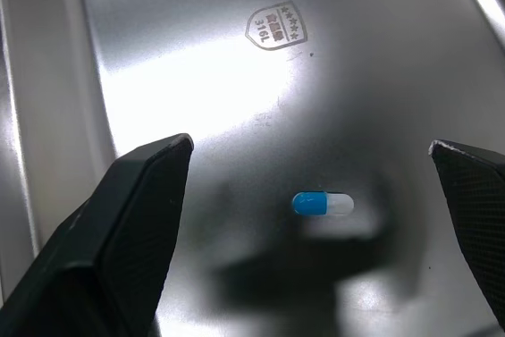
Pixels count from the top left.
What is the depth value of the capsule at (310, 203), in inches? Approximately 4.5 in.
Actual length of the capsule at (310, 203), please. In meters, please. It's about 0.021 m long.
